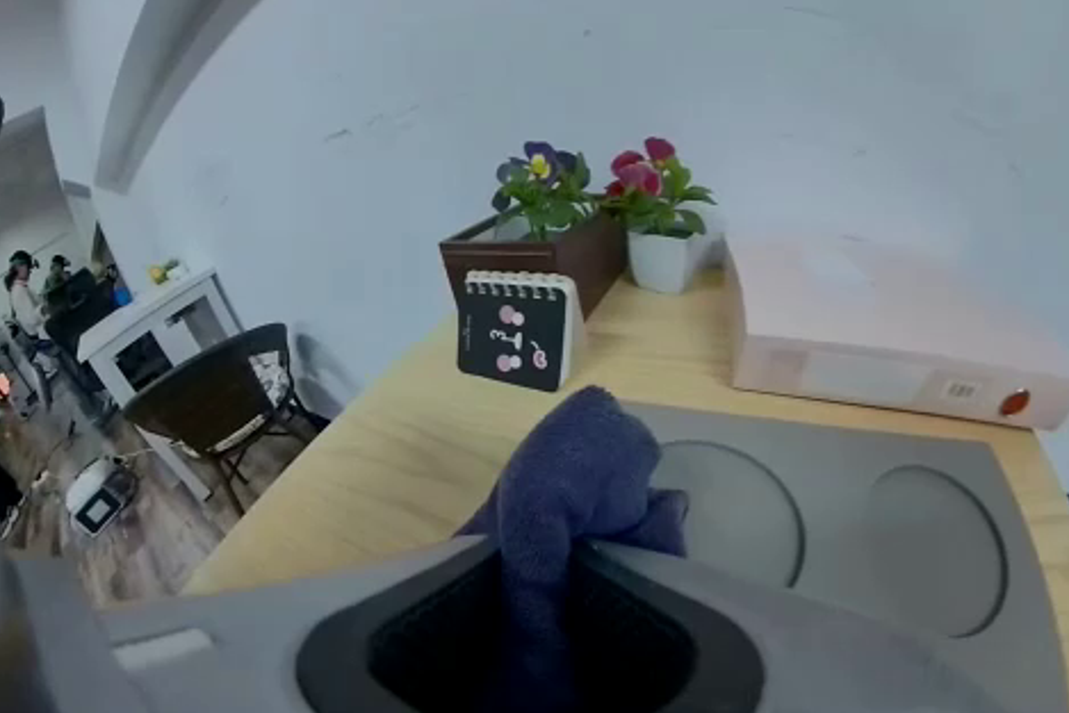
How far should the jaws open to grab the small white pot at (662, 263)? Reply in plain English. Width-wise, the small white pot at (662, 263) comes in at 7.0 centimeters.
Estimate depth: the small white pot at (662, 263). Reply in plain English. The camera's distance to the small white pot at (662, 263) comes out to 34.3 centimeters.
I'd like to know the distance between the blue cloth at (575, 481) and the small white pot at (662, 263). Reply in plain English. Straight-line distance, the blue cloth at (575, 481) to the small white pot at (662, 263): 30.8 centimeters.
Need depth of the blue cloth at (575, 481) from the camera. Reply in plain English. Relative to the camera, the blue cloth at (575, 481) sits at a depth of 10.0 centimeters.
